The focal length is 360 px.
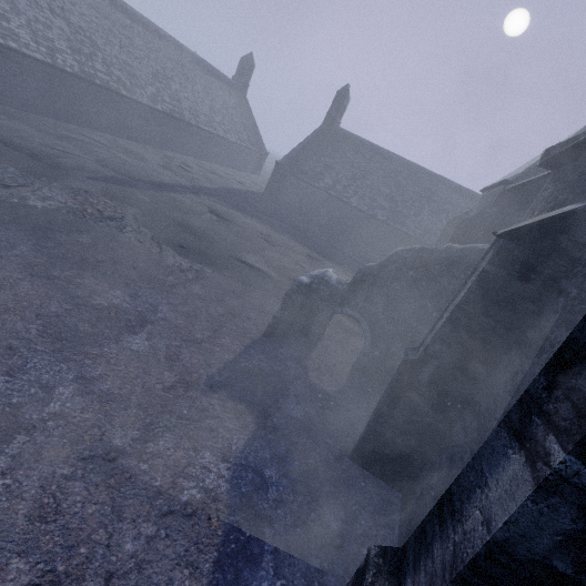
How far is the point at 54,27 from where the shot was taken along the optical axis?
72.2 feet

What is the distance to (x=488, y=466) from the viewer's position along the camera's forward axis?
76.2 inches

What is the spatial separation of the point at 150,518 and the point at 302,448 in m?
2.76

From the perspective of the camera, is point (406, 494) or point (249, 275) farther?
point (249, 275)

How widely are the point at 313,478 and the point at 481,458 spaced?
4460 mm

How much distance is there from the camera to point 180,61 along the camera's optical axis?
113 feet

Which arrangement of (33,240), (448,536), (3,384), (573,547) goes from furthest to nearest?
(33,240) > (3,384) > (448,536) > (573,547)

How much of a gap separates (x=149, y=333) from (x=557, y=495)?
24.1 feet

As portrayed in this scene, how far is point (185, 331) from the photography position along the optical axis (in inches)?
322

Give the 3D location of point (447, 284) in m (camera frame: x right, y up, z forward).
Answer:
(3.86, 0.21, 8.59)

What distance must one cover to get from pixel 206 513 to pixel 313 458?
7.15 feet

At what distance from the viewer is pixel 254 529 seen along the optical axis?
478 centimetres

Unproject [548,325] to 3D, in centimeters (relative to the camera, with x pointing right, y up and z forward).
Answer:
(339, -43, 450)

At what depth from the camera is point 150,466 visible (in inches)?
196

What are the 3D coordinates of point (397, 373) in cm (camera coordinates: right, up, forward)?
(188, -143, 623)

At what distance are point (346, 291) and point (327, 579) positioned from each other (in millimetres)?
6424

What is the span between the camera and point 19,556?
364 cm

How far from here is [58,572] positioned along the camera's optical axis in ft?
12.0

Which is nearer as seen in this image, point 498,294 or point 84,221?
point 498,294

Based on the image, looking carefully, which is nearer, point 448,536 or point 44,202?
point 448,536

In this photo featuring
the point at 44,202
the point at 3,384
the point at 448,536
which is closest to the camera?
the point at 448,536

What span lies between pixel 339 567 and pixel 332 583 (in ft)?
0.80

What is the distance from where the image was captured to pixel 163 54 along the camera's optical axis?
106 feet
